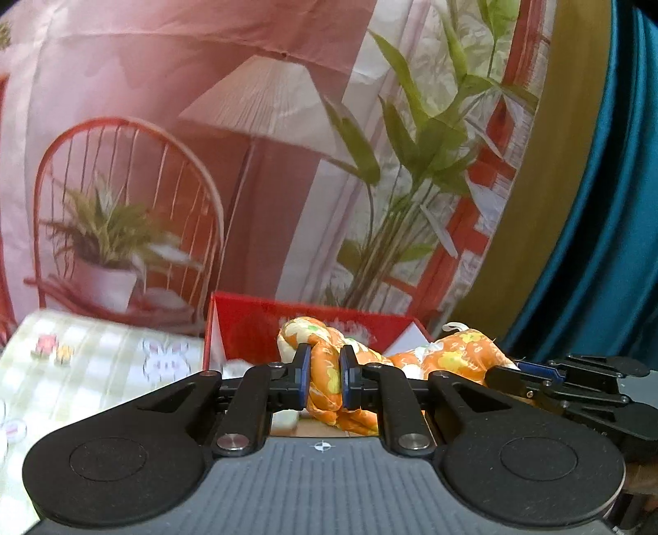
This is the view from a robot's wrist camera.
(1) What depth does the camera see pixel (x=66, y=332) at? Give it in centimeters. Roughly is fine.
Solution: 35
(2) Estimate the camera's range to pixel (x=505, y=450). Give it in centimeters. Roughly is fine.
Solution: 5
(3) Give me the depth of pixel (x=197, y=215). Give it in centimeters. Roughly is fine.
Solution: 45
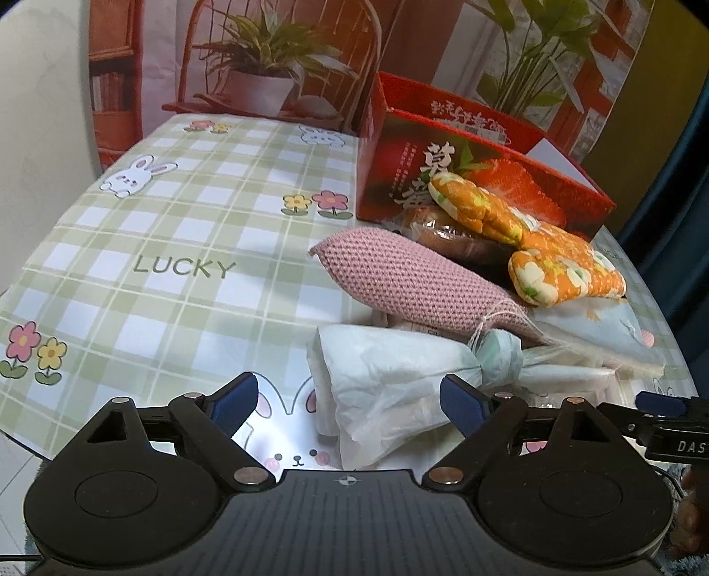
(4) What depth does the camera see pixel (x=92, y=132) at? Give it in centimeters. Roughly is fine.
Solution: 67
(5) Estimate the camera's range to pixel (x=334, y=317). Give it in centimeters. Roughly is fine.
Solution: 26
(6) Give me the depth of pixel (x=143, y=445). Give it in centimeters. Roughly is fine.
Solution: 6
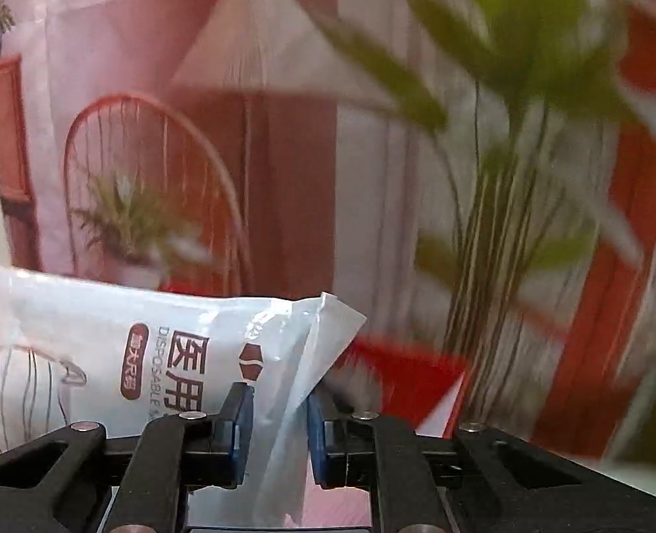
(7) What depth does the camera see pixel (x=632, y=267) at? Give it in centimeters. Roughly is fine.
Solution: 41
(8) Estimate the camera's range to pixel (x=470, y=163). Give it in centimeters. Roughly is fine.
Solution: 47
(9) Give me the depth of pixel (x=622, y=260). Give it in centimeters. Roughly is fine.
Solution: 41
